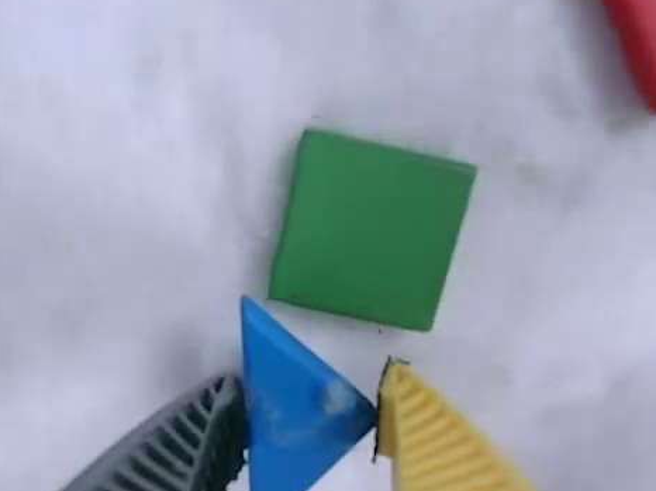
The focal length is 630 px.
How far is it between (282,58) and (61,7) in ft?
0.150

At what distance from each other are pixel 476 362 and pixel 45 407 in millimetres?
102

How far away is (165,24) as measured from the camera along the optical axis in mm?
130

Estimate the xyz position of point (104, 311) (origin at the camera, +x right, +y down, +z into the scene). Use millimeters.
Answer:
(-51, 15, 142)

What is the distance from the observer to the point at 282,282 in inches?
5.19

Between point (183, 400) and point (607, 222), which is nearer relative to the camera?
point (183, 400)

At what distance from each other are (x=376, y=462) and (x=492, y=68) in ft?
0.302

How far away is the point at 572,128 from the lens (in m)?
0.139

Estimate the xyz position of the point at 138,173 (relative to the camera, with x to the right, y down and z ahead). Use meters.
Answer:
(-0.041, -0.015, 0.136)

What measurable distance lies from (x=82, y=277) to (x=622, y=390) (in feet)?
0.417

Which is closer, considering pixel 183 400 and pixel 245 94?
pixel 183 400

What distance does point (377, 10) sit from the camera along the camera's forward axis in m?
0.132

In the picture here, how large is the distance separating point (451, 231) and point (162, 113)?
6.5 centimetres

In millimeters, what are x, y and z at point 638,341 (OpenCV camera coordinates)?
(71, 22, 149)

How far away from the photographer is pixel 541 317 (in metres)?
0.147

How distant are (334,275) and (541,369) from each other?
56 mm

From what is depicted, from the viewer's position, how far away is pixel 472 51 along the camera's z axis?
135mm

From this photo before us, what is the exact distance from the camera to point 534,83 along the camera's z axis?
137 mm

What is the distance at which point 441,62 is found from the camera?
5.30 inches

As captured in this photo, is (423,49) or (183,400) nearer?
(183,400)

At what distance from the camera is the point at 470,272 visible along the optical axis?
0.144 meters
